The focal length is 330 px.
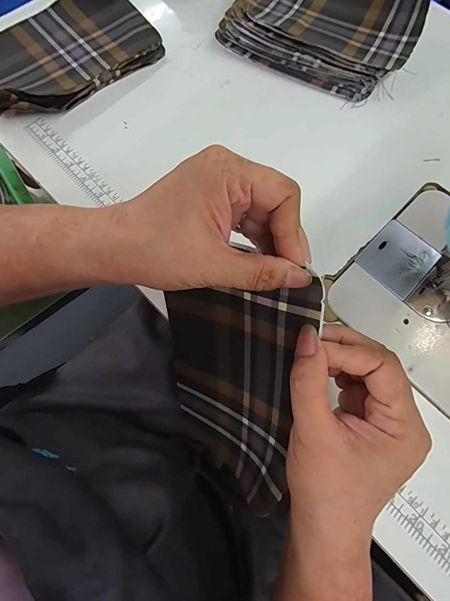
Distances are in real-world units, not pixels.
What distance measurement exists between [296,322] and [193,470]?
9.62 inches

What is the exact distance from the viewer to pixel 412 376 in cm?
27.1

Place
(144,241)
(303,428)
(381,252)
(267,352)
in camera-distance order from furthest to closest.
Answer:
1. (381,252)
2. (267,352)
3. (303,428)
4. (144,241)

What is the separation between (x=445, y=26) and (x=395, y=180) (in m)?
0.188

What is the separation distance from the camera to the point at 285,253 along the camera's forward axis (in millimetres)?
182

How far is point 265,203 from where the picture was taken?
17.0 centimetres

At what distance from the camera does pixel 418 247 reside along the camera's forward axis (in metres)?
0.304

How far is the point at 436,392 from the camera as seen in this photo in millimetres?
266

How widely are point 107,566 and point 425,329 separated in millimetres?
284

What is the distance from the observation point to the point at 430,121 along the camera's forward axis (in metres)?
0.349

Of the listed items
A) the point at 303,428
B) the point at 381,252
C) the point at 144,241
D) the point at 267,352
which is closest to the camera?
the point at 144,241

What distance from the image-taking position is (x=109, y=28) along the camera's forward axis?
382mm

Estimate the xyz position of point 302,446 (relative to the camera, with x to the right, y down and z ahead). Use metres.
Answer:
(0.043, 0.081, 0.184)

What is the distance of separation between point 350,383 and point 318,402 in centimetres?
5.6

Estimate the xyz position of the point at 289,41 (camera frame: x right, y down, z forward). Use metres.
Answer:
(0.075, -0.301, 0.364)

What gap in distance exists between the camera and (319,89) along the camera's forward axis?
1.181ft

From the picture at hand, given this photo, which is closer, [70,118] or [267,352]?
[267,352]

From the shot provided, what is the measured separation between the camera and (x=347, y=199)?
1.057 feet

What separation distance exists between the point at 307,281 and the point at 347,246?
0.144 meters

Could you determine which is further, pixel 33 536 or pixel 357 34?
pixel 357 34

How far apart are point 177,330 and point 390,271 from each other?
7.92 inches

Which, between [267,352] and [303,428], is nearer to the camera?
[303,428]

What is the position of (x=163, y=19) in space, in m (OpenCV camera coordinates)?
(-0.076, -0.347, 0.391)
